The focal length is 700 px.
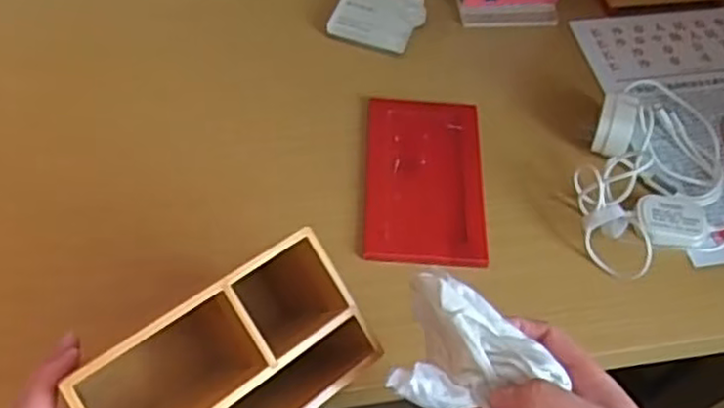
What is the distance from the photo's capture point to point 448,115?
63.4 cm

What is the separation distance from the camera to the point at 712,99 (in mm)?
668

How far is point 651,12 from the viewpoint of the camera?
726 mm

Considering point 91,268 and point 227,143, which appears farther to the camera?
point 227,143

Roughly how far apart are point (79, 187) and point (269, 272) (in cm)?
23.1

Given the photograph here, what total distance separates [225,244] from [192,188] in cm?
6.5

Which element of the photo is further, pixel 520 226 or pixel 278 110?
pixel 278 110

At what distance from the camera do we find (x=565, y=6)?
0.715 meters

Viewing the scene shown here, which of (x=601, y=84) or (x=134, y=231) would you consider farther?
(x=601, y=84)

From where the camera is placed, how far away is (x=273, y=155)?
2.069ft

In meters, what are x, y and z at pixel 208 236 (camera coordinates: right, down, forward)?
(-0.132, 0.028, 0.598)

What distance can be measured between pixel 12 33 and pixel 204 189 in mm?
283

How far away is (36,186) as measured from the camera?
612mm

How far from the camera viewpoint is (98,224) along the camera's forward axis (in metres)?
0.601

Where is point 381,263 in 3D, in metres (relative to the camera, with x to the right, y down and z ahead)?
(0.015, 0.047, 0.553)

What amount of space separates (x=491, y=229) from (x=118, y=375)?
308mm

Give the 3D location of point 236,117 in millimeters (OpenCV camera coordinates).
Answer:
(-118, -81, 654)

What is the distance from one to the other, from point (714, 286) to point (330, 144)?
0.341m

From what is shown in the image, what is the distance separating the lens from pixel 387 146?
0.611m

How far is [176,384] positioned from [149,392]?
18 millimetres

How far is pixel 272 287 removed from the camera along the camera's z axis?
494mm
